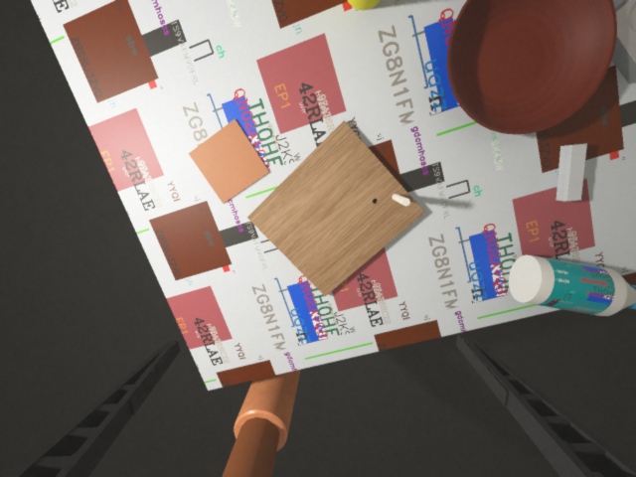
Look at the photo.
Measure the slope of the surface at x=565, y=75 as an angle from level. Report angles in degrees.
About 36°.
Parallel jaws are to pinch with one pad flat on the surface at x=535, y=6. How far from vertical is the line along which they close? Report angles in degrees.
About 32°.
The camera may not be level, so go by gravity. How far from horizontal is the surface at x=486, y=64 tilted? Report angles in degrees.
About 0°.
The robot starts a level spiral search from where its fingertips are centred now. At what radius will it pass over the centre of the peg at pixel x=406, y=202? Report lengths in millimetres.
About 85 mm.
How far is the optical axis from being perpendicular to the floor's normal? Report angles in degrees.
About 76°.
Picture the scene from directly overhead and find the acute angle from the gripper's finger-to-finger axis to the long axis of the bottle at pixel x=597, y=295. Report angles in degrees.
About 10°.
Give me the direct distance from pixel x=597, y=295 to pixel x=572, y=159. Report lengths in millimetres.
About 165 mm.
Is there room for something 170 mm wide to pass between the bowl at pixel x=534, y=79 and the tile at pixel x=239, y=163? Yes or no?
Yes.
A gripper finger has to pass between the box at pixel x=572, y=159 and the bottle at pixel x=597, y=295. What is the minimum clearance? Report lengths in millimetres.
About 74 mm.
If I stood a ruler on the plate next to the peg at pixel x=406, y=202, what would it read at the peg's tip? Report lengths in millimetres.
About 65 mm.
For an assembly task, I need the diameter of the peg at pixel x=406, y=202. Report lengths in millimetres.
About 9 mm.
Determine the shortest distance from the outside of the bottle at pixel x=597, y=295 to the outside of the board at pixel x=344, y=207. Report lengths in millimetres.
About 142 mm.
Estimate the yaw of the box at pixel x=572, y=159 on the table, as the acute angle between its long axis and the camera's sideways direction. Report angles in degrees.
About 85°.
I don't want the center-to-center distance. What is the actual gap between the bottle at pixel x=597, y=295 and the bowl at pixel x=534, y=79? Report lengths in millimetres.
About 150 mm.
